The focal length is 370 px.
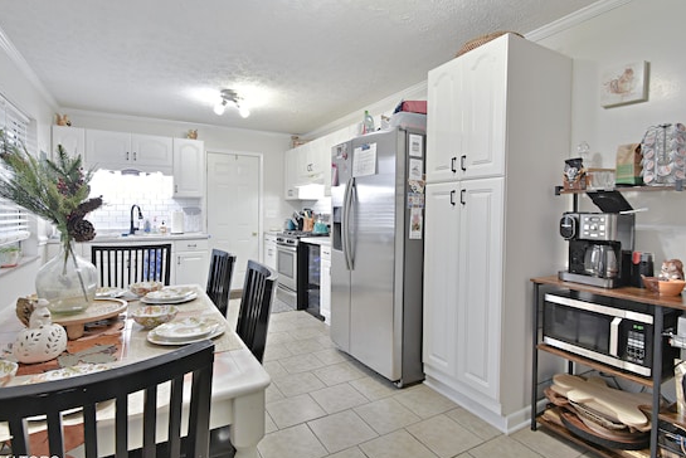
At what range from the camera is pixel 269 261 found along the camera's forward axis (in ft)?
18.2

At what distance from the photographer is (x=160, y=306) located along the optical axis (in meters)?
1.77

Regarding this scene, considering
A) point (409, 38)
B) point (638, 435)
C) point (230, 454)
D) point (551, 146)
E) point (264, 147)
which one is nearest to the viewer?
point (230, 454)

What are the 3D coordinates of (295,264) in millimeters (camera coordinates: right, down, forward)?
(-584, 435, 4610)

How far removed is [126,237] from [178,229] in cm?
64

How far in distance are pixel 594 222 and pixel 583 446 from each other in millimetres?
1152

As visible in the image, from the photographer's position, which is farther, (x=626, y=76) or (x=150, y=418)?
(x=626, y=76)

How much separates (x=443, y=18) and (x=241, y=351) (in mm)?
2319

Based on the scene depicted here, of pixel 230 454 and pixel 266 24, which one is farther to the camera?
pixel 266 24

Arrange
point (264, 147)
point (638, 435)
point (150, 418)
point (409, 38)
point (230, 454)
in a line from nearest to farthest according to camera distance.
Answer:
point (150, 418) → point (230, 454) → point (638, 435) → point (409, 38) → point (264, 147)

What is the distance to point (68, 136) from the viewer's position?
14.1 feet

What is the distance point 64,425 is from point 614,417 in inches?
88.5

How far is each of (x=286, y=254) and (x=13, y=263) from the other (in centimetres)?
265

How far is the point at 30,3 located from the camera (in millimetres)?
2248

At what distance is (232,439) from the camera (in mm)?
1039

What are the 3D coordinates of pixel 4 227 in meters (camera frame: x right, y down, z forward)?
(-2.68, -0.02, 3.00)

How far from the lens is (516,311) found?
7.02 ft

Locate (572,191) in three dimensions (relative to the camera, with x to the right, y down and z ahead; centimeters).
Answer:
(128, -21, 206)

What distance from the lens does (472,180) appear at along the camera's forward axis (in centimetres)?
223

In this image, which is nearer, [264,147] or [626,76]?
[626,76]

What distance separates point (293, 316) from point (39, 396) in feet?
12.6

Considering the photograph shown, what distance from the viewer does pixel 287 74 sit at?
3.41 m

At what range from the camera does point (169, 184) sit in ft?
16.9
